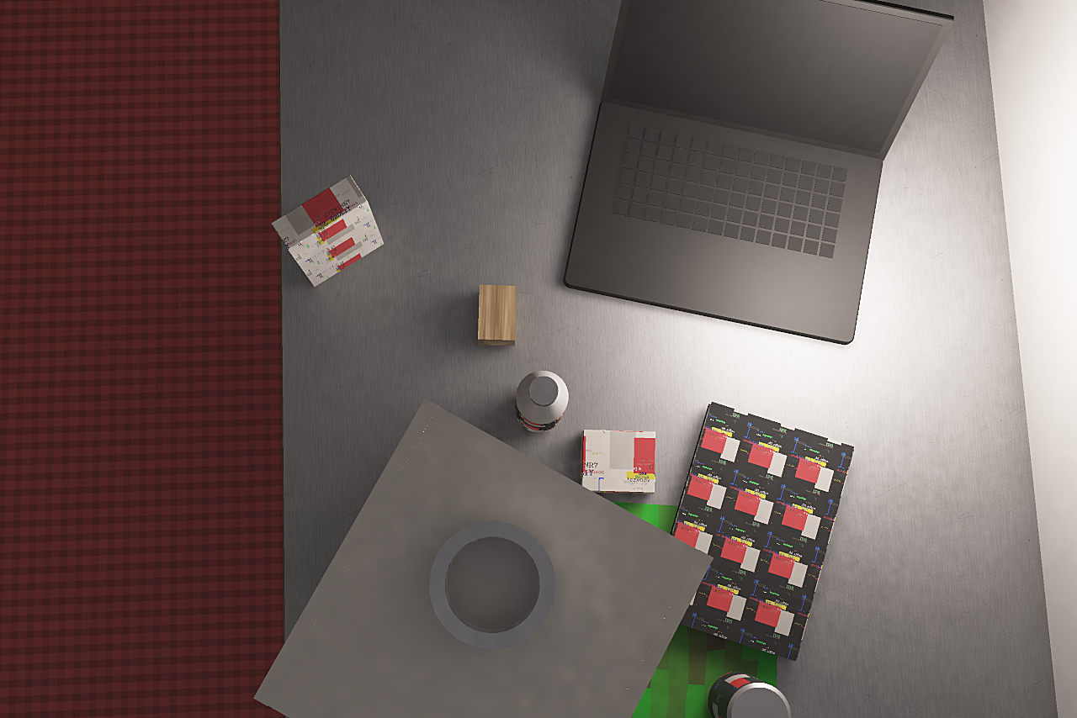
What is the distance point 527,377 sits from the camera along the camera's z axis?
1276 millimetres

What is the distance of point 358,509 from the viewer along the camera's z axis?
1364mm

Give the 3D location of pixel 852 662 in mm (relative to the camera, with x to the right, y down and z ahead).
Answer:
(353, 341, 1354)

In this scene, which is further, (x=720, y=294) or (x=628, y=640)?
(x=720, y=294)

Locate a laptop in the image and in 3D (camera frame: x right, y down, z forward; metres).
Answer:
(747, 155), at (0.248, -0.241, 1.430)

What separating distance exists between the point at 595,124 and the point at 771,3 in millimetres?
261

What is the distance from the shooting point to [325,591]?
3.290ft

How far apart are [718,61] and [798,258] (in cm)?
24.6

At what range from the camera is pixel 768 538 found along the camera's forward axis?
1350mm

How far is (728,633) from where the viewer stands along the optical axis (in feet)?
4.371

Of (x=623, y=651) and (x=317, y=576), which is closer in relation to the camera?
(x=623, y=651)

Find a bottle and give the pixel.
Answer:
[541, 401]

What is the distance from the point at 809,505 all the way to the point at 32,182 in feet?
5.021

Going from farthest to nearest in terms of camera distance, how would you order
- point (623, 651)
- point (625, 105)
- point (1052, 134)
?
point (625, 105) > point (1052, 134) > point (623, 651)

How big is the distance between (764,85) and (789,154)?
99mm

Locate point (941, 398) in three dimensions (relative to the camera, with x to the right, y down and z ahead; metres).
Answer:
(0.470, 0.047, 1.404)

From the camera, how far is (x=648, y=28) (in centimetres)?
133.6

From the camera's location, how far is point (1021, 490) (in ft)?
4.561

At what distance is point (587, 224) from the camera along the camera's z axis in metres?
1.412
